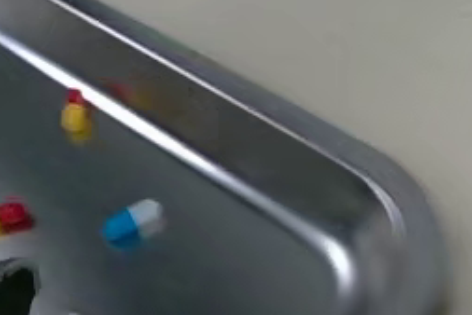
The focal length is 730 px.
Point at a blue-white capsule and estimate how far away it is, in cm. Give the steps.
Location: (129, 228)
Opposite edges: (106, 240), (162, 209)
Apparent size = √((162 − 106)² + (240 − 209)²) = 64 px
Actual size ≈ 2.2 cm
Distance from the camera = focal length × actual size / apparent size = 730 × 2.2 / 64 = 25.1 cm
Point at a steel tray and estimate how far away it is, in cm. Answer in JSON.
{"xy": [290, 276], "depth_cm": 23.2}
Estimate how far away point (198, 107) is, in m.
0.26
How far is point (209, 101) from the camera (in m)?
0.26
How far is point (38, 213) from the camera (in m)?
0.26
